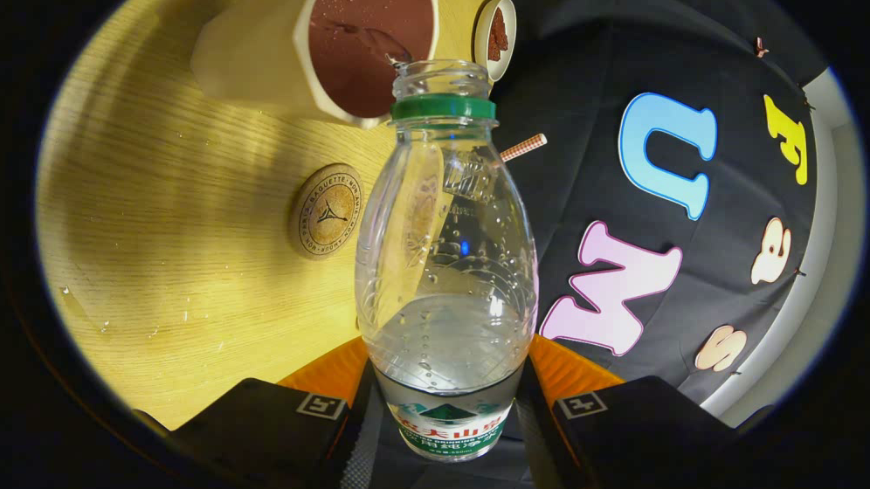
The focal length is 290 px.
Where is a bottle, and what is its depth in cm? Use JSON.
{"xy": [445, 252], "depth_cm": 7.9}
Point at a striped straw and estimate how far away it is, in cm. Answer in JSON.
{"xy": [523, 146], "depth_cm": 31.8}
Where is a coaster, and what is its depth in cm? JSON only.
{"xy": [327, 210], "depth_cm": 24.0}
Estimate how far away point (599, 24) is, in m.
0.595
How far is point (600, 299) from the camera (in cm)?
58.3
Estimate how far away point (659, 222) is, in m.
0.556
